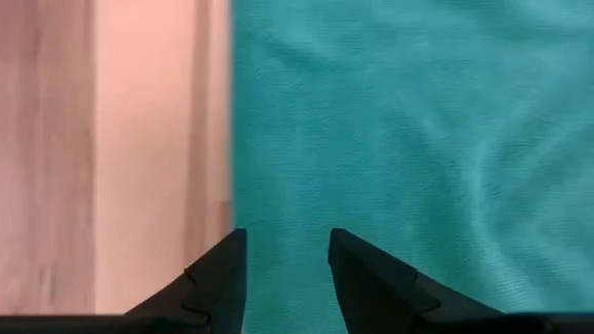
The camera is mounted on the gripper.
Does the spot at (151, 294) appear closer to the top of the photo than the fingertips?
No.
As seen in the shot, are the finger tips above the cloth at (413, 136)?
No.
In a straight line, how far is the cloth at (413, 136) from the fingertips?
6.1 cm in a straight line.
